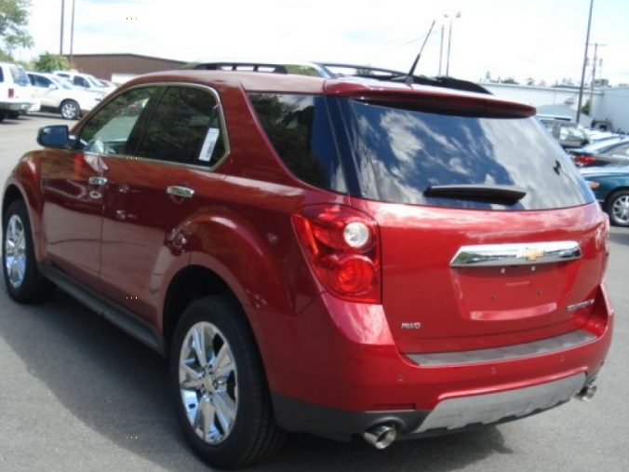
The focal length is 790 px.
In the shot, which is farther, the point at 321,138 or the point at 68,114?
the point at 68,114

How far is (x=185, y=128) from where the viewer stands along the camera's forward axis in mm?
4271

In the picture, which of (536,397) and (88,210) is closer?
(536,397)

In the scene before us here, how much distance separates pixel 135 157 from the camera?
15.0 ft

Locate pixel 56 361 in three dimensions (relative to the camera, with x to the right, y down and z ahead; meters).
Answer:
(-1.63, 0.79, 4.94)

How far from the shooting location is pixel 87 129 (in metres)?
5.40

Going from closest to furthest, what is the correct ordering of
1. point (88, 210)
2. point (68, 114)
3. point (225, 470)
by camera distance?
point (225, 470) → point (88, 210) → point (68, 114)

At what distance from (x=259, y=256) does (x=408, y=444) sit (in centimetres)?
146

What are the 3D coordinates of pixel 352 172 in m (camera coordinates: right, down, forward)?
(0.16, -0.26, 3.25)

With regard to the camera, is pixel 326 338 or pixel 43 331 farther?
pixel 43 331

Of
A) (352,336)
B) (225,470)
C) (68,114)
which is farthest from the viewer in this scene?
(68,114)

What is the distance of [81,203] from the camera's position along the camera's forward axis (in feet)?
16.5

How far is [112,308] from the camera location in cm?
472

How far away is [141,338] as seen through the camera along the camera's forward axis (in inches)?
170

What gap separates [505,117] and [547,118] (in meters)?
29.0

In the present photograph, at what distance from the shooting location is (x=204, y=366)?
3750mm

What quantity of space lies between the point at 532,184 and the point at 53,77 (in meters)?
33.9

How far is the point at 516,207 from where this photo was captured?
354 cm

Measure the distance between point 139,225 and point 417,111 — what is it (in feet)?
5.53

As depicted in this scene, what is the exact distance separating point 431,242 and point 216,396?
1254mm

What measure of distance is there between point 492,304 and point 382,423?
72 centimetres

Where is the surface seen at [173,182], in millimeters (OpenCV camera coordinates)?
(-729, -279, 4074)

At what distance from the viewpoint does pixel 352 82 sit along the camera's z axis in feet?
11.6
